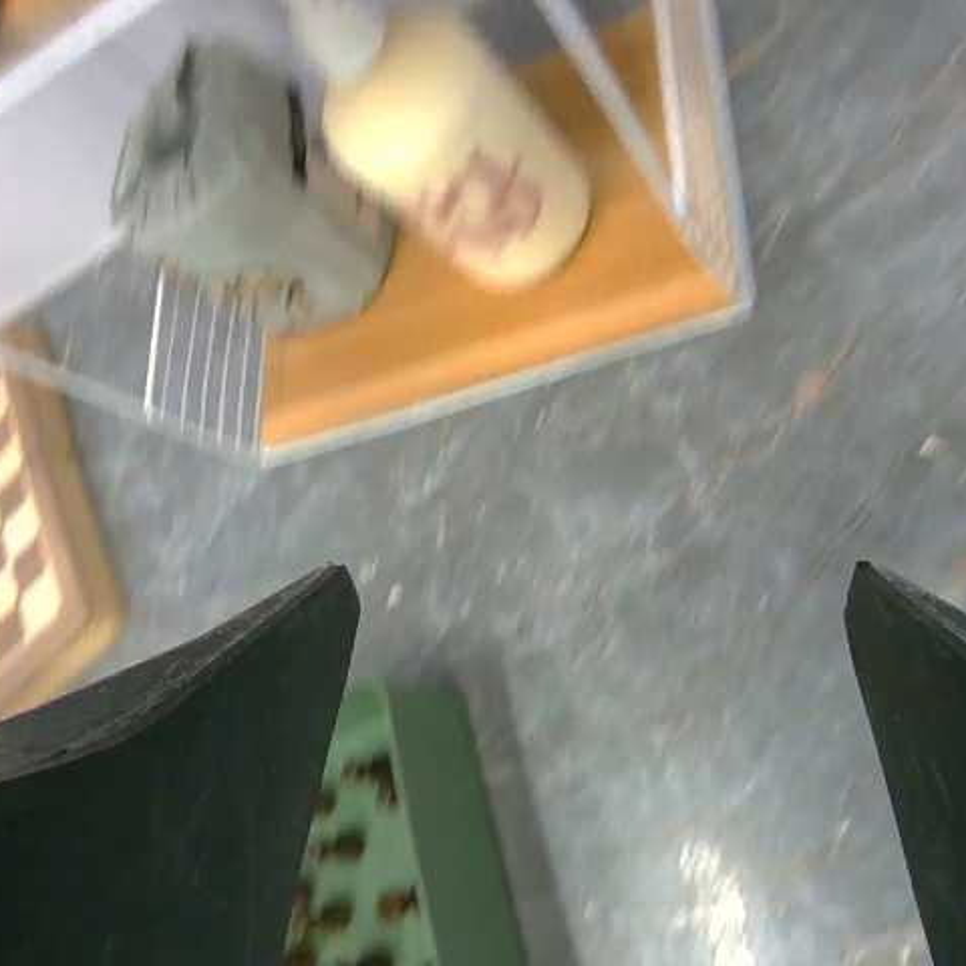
Input: how far from the green tray at (421, 850) are the gripper tips right now
Answer in cm. Leave out the unit.
Output: 24.6
